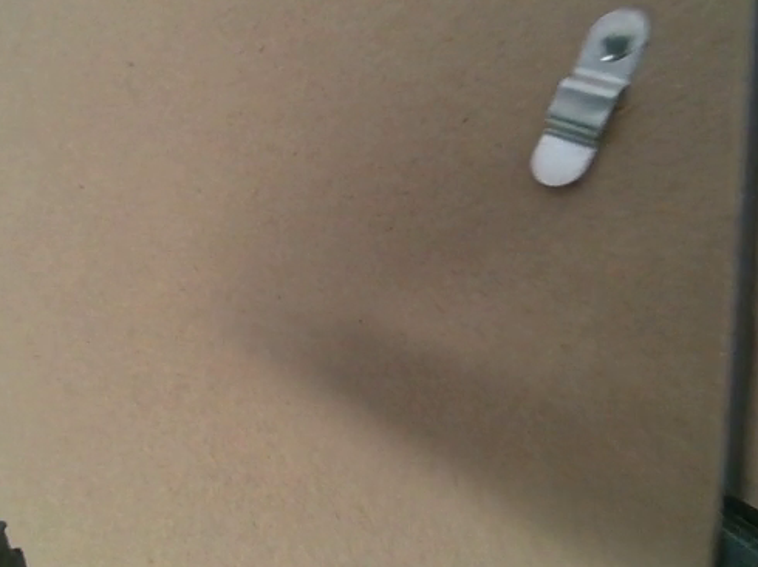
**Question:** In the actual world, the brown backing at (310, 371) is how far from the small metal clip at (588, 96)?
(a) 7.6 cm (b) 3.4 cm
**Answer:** (a) 7.6 cm

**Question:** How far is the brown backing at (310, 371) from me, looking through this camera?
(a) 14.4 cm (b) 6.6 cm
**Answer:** (a) 14.4 cm

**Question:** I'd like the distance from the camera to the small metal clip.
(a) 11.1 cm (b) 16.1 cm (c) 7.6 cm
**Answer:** (a) 11.1 cm

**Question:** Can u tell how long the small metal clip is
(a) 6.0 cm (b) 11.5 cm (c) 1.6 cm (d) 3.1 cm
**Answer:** (d) 3.1 cm

